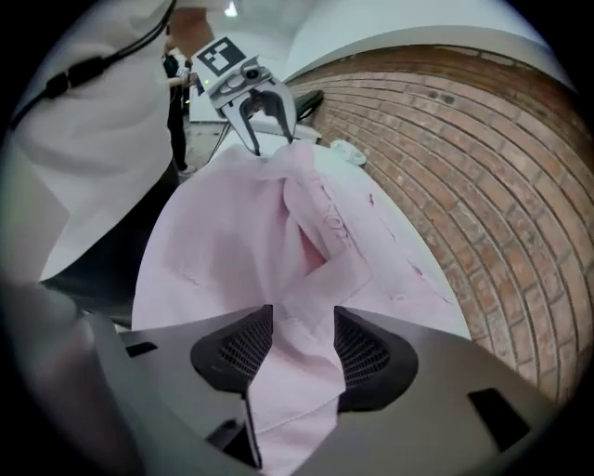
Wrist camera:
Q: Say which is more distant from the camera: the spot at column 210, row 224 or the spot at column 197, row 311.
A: the spot at column 210, row 224
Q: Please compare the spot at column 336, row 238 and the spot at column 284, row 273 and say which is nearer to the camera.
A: the spot at column 284, row 273
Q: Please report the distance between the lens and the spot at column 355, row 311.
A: approximately 9.5 centimeters
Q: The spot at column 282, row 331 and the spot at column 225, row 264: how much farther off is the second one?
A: approximately 2.3 centimeters
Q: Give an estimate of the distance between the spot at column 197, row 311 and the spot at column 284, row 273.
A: approximately 9.6 centimeters
